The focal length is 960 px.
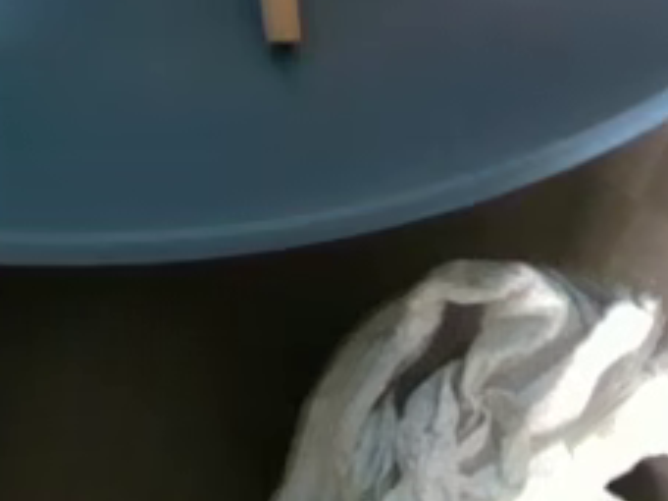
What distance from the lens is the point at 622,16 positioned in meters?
0.093

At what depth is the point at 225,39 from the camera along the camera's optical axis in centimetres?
11.5

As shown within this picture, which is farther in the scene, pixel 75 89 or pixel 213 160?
pixel 75 89

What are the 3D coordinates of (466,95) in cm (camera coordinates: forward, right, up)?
(9.1, 1.3, 1.5)

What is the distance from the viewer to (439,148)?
8.1 cm

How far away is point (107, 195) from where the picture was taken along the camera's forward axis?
0.078 meters

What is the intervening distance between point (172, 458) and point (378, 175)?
0.055 meters

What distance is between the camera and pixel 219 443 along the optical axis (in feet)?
0.387

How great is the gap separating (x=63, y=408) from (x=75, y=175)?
4.3cm

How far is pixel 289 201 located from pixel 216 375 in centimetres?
4.9

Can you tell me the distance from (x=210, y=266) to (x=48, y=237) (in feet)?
0.166

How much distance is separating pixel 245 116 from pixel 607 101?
39 mm

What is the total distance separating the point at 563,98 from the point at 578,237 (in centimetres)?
4.9

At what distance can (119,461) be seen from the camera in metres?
0.116

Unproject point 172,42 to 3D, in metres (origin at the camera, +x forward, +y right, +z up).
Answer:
(0.114, -0.019, 0.024)

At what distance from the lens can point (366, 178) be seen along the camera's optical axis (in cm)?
7.8

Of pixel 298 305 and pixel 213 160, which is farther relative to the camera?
pixel 298 305

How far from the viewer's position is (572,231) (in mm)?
128

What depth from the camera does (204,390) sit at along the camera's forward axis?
0.118 m

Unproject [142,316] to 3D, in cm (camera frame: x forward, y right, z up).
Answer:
(11.8, -2.3, -0.8)

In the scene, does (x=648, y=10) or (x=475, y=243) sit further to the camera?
(x=475, y=243)
